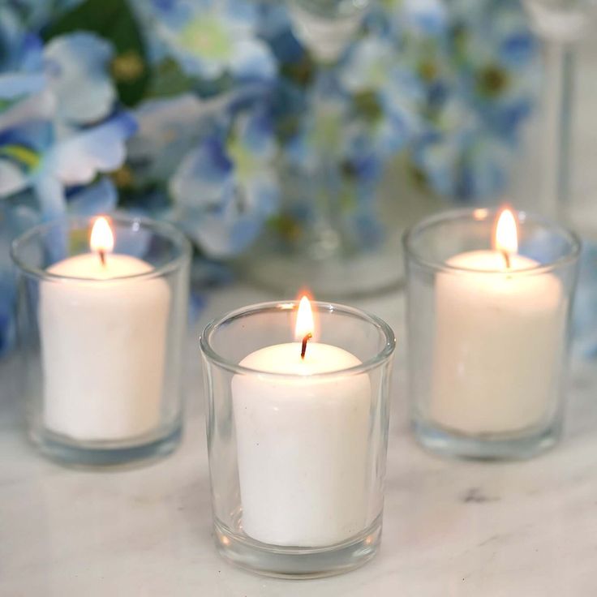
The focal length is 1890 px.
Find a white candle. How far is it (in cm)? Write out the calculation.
Location: (302, 445)
Edge pixels: (305, 299), (305, 545)
Size in pixels = 545 - 299 = 246 px
Actual size ≈ 6.8 cm
Depth = focal length · actual size / size in pixels = 1890 · 6.8 / 246 = 52.2 cm
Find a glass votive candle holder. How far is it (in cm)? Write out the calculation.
Location: (298, 437)
Edge pixels: (298, 303), (298, 576)
Size in pixels = 576 - 303 = 273 px
Actual size ≈ 7.6 cm
Depth = focal length · actual size / size in pixels = 1890 · 7.6 / 273 = 52.6 cm
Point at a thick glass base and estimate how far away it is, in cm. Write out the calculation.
Location: (297, 555)
Edge pixels: (221, 553), (375, 553)
Size in pixels = 375 - 221 = 154 px
Actual size ≈ 4.3 cm
Depth = focal length · actual size / size in pixels = 1890 · 4.3 / 154 = 52.8 cm
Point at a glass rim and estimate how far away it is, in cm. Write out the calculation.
Location: (294, 306)
Edge pixels: (199, 338), (395, 340)
Size in pixels = √((395 - 199)² + (340 - 338)²) = 196 px
Actual size ≈ 5.6 cm
Depth = focal length · actual size / size in pixels = 1890 · 5.6 / 196 = 54.0 cm
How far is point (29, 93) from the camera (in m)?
0.618
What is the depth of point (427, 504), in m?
0.570
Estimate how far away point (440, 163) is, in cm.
76.8
